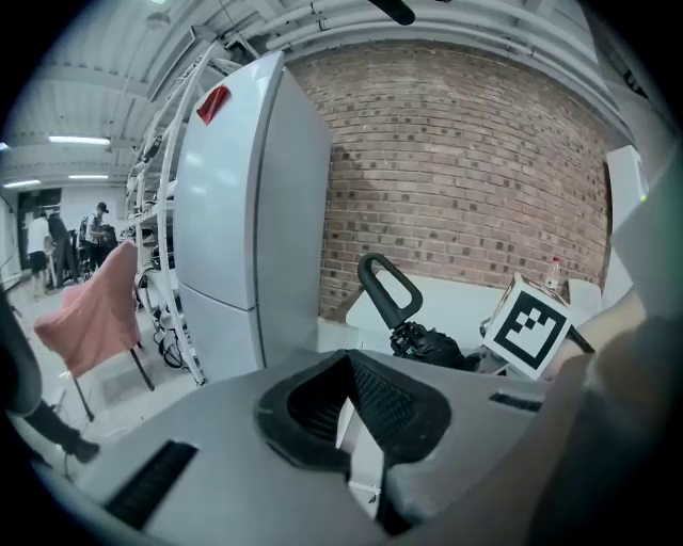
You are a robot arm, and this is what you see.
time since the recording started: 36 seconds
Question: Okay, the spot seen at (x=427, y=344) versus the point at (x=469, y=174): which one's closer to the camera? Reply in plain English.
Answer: That would be the spot seen at (x=427, y=344).

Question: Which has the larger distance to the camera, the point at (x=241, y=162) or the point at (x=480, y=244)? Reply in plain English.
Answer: It would be the point at (x=480, y=244).

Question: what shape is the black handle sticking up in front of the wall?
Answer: it's a rounded, elongated loop with an open middle.

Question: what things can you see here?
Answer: a fridge, a pink chair, metal shelving, a black handle, a black and white marker, a bottle and some people

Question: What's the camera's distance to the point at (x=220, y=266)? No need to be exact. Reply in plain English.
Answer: 0.42 m from the camera.

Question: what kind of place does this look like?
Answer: it looks like an indoor workshop or lab with a brick wall and bright ceiling lights.

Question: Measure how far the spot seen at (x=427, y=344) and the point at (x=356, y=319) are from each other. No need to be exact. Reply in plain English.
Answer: Roughly 0.18 m in a straight line.

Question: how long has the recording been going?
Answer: 36 seconds

